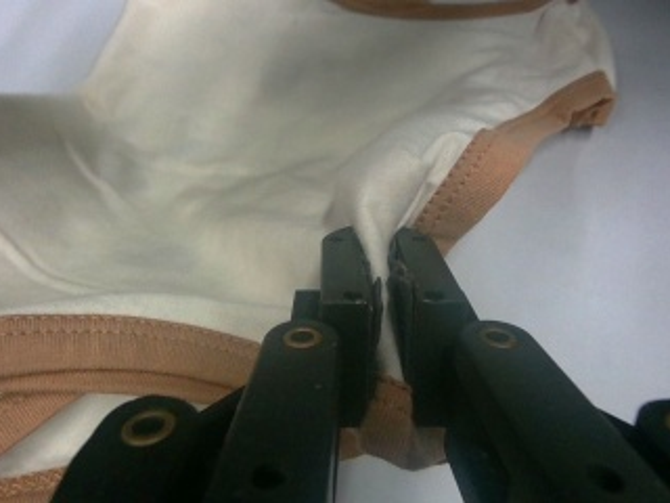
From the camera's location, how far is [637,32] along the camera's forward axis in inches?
7.08

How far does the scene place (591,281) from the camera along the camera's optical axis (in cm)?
14.7

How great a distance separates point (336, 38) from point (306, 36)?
0.01 meters

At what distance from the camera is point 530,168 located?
0.17m

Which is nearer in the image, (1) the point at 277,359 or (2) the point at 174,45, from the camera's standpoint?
(1) the point at 277,359

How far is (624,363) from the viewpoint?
13.6 centimetres

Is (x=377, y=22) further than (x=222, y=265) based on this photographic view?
Yes

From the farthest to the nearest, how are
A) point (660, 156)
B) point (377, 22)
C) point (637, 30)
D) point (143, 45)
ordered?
point (143, 45), point (377, 22), point (637, 30), point (660, 156)

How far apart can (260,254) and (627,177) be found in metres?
0.14

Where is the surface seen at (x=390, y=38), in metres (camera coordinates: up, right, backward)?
(0.096, 0.025, -0.204)

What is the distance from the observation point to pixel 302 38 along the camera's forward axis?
217mm

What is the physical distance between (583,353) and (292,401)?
11.5 cm

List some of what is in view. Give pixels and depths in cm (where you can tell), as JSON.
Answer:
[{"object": "cream fabric", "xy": [233, 158], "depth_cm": 20.8}, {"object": "tan edge band", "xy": [484, 175]}]

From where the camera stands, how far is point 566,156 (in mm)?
165

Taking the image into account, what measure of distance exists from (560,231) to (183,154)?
165 millimetres

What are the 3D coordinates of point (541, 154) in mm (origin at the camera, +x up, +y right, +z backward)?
(36, 76, -168)

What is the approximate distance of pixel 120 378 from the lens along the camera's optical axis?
11.1 cm

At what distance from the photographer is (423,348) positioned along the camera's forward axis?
79 mm
